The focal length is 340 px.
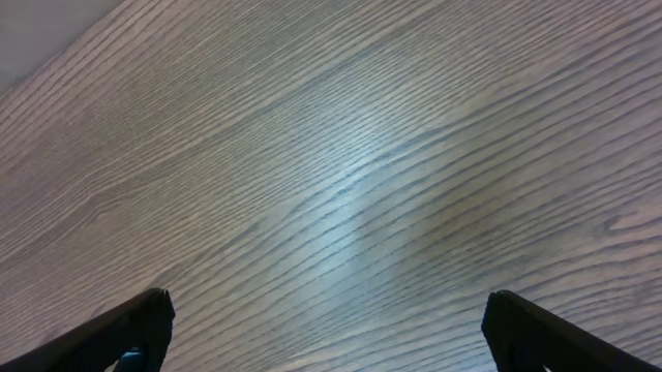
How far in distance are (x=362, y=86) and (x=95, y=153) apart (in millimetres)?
276

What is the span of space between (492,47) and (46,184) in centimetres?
44.9

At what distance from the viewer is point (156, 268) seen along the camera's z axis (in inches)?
12.74

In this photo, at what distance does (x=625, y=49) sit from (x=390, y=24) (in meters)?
0.17

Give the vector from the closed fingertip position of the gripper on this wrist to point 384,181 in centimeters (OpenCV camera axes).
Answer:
(4.6, -3.7, 18.0)

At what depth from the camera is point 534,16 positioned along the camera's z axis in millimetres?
248

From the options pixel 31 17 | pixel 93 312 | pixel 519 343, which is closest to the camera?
pixel 519 343

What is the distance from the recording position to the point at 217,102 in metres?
0.31

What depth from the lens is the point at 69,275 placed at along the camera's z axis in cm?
34.8

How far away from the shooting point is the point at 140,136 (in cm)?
32.6

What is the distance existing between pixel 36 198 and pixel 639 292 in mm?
550

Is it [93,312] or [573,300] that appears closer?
[573,300]

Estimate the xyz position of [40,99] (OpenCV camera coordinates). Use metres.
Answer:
(-0.305, -0.090, 0.352)

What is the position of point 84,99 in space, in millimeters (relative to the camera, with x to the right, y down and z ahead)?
(-249, -87, 340)

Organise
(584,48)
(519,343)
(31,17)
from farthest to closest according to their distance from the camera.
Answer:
(31,17)
(584,48)
(519,343)

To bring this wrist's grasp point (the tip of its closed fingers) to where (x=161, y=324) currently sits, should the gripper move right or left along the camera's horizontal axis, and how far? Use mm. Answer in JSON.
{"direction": "left", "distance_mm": 45}

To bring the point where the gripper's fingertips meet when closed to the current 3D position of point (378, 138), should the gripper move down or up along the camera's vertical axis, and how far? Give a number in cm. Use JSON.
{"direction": "up", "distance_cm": 7.2}

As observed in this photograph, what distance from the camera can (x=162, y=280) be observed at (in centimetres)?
32.2

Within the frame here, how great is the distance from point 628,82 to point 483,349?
222mm

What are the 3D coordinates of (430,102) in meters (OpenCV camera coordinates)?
(0.081, -0.065, 0.265)

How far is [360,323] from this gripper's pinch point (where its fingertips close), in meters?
0.20

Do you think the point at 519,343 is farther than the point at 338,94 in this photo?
No

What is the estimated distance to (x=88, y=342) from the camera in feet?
0.21

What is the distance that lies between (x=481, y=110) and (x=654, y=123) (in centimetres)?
11.3

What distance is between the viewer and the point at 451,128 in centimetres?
26.2

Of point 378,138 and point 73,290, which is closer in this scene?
point 378,138

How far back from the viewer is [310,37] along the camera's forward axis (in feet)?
0.94
